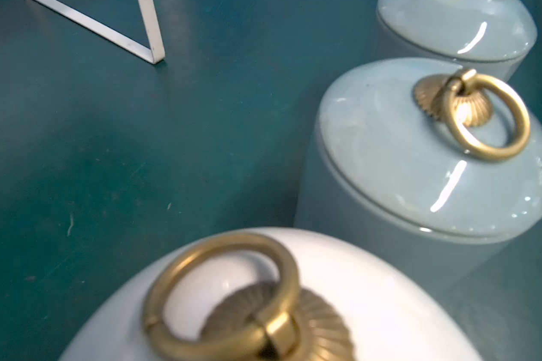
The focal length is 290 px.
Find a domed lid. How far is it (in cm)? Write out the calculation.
Position in the image: (458, 12)
Opposite edges: (397, 34), (521, 2)
Apparent size = sqrt((521 - 397)^2 + (34 - 2)^2) = 128 px
Real size ≈ 5.9 cm
Distance from the camera = focal length * real size / apparent size = 290 * 5.9 / 128 = 13.4 cm
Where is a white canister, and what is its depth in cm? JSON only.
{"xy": [427, 196], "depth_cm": 7.5}
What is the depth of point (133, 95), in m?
0.208
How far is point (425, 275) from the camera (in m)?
0.092
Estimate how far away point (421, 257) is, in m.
0.084
